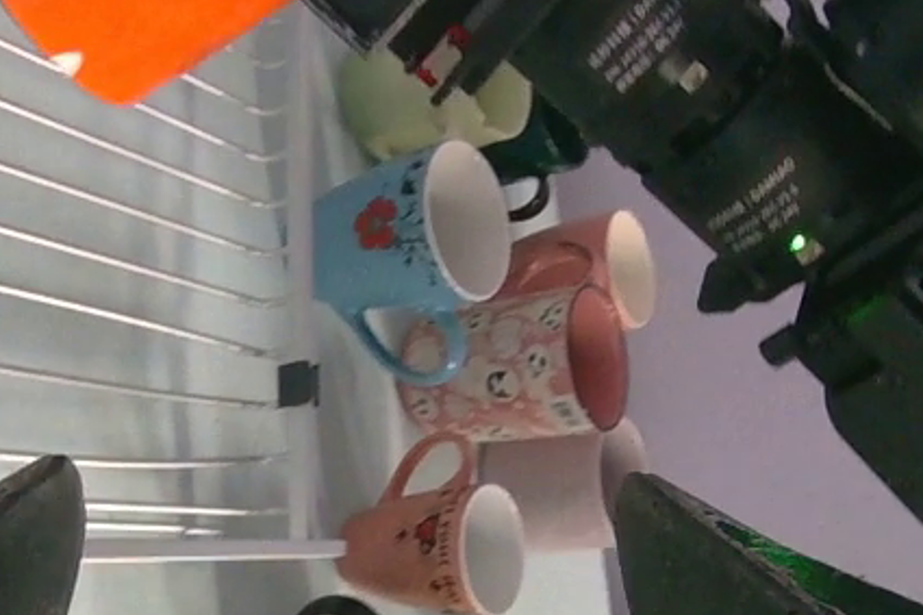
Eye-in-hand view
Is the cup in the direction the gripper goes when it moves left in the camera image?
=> No.
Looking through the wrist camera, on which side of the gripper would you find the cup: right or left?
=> Right.
